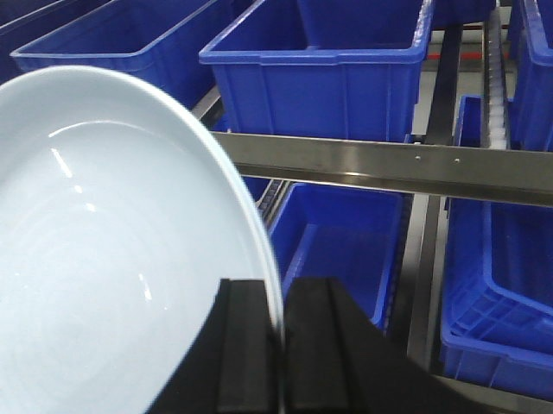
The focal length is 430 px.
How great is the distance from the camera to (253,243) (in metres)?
0.126

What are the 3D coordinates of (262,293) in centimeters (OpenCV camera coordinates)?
(-0.3, 2.5, 10.7)

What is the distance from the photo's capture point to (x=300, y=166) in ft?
2.558

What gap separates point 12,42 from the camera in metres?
1.064

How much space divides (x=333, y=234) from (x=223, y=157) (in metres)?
1.333

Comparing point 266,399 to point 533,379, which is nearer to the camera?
point 266,399

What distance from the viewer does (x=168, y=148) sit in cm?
15.7

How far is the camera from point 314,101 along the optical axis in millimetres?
707

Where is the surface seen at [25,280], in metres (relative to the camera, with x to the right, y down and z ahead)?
(-0.103, 0.036, 0.177)

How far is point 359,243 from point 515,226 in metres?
0.446

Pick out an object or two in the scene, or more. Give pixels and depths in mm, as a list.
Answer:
- plate (111, 284): 169 mm
- rail (388, 164): 698 mm

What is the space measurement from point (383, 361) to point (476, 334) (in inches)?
34.00

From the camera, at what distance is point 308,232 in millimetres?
1454

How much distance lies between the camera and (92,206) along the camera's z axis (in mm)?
175

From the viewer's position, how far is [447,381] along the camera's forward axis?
900 mm

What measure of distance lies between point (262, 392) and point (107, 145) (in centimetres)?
12.4

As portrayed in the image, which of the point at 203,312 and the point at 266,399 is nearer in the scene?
the point at 266,399

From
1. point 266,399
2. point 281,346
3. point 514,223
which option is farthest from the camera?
point 514,223
